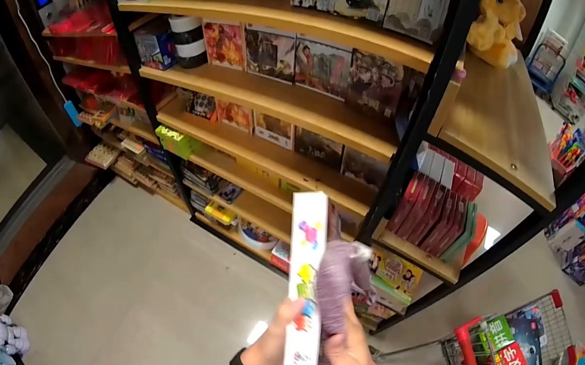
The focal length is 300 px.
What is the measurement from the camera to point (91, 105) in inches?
53.19

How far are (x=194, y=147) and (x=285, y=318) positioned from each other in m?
0.985

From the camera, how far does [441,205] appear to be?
604 millimetres

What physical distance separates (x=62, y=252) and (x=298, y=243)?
179.4 cm

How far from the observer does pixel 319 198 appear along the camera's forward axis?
313 millimetres

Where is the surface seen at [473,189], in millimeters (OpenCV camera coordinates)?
(505, -3, 725)

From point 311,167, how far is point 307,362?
2.298 ft

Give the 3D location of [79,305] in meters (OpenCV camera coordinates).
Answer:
(-1.130, 0.601, 1.179)

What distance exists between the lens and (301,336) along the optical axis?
269 millimetres

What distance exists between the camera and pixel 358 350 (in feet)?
0.907

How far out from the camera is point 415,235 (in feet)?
2.218

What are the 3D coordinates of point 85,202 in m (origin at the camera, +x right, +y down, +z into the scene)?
(-1.398, 0.072, 1.667)

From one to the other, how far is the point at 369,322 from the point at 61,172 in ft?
7.739

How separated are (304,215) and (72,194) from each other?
208.6 cm

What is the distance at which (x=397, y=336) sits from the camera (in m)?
1.330

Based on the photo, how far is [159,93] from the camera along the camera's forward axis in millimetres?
1083

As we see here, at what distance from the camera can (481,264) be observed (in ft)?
1.828
